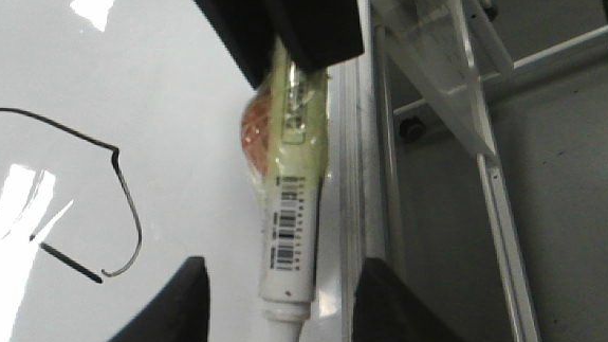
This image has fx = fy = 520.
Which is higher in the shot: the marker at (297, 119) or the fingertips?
the marker at (297, 119)
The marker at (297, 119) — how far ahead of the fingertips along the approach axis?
~1.5 cm
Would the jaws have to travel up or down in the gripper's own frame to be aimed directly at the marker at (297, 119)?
up
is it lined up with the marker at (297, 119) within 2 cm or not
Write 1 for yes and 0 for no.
0
